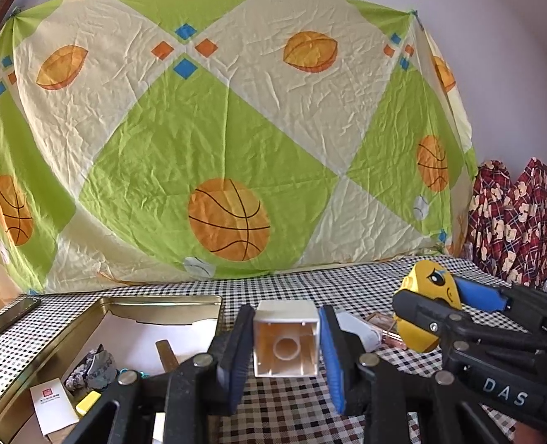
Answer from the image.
> What distance separates the crumpled wrapper at column 92, row 371 from the camera? Answer in a sentence.
In camera coordinates, the crumpled wrapper at column 92, row 371 has a depth of 6.3 inches.
> Please report the distance between the lens and the white hollow block at column 285, row 344. Answer in a sentence.
Looking through the camera, the white hollow block at column 285, row 344 is about 4.3 inches away.
> What's the distance from my viewpoint to the gold tin at column 102, row 311? Answer in a sentence.
From the viewpoint of this photo, the gold tin at column 102, row 311 is 11.6 inches away.
> Which of the pinkish small box at column 384, row 328 and the patterned sheet at column 226, row 131 is at the greater distance from the camera? Answer in a sentence.
Looking at the pinkish small box at column 384, row 328 and the patterned sheet at column 226, row 131, the one further back is the patterned sheet.
